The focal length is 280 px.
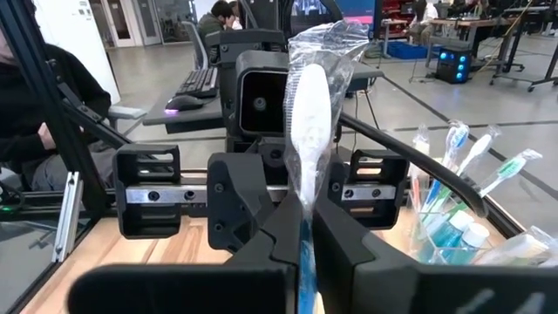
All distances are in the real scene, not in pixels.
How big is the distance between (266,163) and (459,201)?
359mm

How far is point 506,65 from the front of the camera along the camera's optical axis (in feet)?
13.54

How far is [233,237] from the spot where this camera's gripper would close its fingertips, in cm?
6.9

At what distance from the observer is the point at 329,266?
7.5 cm

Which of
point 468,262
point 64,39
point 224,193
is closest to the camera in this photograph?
point 224,193

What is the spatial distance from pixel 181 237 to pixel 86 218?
216 millimetres

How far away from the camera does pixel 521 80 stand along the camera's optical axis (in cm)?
388.0

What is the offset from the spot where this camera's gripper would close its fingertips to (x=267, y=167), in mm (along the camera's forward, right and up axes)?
(66, -18, 12)

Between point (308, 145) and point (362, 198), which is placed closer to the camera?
point (308, 145)

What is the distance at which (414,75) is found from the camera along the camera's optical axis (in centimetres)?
477.2

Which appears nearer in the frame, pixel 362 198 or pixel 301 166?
pixel 301 166

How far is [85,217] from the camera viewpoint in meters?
0.55

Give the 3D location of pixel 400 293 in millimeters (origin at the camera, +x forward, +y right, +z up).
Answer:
(40, 17, -19)

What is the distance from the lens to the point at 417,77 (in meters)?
4.68

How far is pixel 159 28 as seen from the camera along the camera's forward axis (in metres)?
5.11

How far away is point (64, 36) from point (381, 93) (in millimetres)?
4076

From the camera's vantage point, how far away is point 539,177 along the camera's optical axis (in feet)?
7.03

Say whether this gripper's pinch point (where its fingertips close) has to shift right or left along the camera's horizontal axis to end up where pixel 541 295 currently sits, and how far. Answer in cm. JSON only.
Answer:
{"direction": "right", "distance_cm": 2.2}

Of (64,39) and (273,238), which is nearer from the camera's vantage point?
(273,238)

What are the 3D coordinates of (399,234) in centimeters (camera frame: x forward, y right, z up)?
(47.8, 20.5, -12.9)

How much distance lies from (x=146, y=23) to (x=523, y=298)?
238.45 inches

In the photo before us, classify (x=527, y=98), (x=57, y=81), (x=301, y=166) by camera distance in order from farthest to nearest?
(x=527, y=98) > (x=57, y=81) > (x=301, y=166)

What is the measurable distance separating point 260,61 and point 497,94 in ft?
15.54

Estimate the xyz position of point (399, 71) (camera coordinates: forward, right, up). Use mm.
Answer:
(4999, 2139, 1528)

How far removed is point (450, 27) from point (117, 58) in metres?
5.66

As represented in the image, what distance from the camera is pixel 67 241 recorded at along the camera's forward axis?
477mm

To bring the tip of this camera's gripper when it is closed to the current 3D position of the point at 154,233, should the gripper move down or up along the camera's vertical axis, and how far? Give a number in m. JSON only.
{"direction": "down", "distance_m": 0.027}
